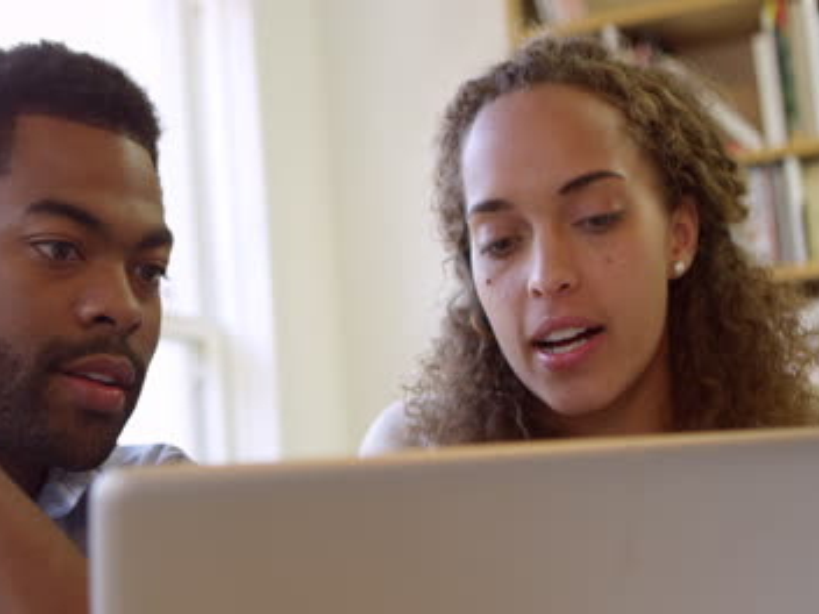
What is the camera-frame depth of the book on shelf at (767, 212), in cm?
236.9
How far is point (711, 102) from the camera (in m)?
2.379
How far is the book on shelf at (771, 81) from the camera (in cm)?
239.1
